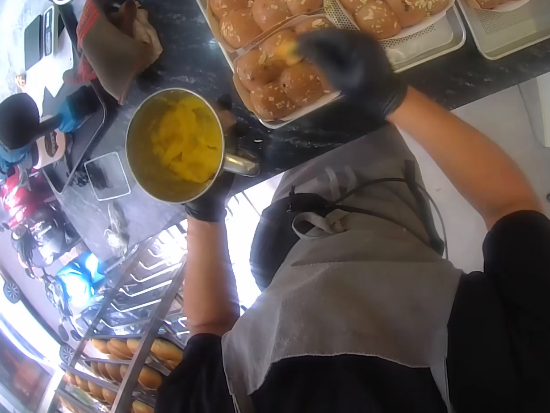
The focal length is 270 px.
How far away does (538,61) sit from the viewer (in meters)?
0.299

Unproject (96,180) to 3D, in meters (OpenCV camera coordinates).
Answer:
(-0.483, -0.052, 0.615)

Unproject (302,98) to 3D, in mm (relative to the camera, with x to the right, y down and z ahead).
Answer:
(39, -168, 404)

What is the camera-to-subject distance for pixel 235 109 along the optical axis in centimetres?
48.2

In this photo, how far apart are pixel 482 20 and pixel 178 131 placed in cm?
55.8

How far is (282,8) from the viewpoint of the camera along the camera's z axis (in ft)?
1.100

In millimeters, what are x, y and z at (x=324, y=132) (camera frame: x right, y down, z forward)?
(87, -133, 477)

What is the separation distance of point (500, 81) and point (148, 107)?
60.0 cm

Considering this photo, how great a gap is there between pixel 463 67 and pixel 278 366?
1.756 ft

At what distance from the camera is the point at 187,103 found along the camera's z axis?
32.7 centimetres

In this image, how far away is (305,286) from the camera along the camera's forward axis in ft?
0.817

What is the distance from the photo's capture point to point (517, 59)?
0.316 metres

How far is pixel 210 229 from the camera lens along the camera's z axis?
1.356 ft

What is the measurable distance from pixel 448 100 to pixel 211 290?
53.8 cm

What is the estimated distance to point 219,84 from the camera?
469 mm

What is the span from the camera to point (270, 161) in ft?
1.736
